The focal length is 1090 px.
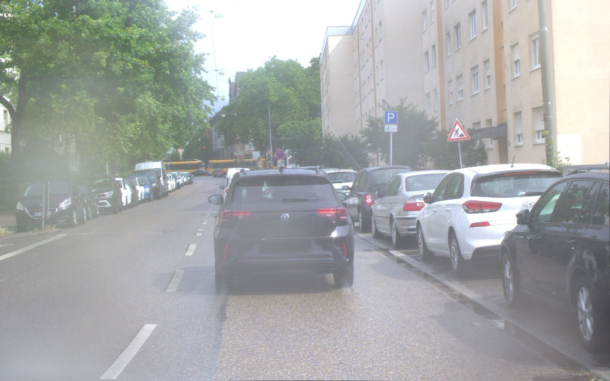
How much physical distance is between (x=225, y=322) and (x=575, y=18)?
2798cm

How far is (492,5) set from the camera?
51.5 metres

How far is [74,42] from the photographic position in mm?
43636

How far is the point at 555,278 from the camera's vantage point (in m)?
8.01

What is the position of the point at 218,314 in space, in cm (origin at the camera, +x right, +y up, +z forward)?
(-98, -147, 1260)

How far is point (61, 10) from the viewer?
1835 inches

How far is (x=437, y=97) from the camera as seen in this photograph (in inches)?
2915

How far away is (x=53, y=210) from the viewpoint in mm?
31406

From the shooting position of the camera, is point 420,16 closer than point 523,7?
No

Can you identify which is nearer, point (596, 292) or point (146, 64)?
point (596, 292)

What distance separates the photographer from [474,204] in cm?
1442

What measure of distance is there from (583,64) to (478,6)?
17897 millimetres

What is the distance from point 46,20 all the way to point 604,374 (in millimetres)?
39193

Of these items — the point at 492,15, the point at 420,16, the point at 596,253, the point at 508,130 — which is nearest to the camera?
the point at 596,253

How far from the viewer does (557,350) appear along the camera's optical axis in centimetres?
914

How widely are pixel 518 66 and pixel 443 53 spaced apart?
80.9 feet

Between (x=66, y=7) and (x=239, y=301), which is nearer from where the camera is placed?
(x=239, y=301)

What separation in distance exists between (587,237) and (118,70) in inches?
1514

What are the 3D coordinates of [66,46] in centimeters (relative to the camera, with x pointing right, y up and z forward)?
(-1054, 620, 4847)

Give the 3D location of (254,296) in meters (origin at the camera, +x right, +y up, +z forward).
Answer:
(-0.58, -1.32, 13.23)

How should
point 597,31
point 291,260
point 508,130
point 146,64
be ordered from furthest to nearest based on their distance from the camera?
point 508,130 > point 146,64 > point 597,31 > point 291,260

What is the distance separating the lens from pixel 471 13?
189 feet

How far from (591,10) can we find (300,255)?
90.7 ft
